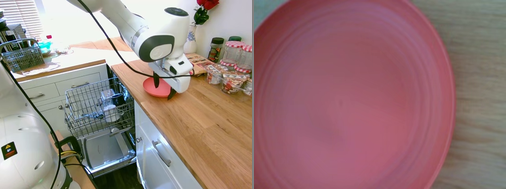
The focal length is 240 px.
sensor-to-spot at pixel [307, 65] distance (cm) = 22.3
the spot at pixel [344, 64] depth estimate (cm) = 21.6
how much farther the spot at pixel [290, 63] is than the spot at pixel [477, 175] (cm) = 2.9
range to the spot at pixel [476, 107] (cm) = 20.0
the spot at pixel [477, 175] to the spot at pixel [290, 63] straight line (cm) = 19.3
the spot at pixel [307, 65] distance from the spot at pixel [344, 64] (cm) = 3.6
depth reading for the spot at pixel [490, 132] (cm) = 19.7
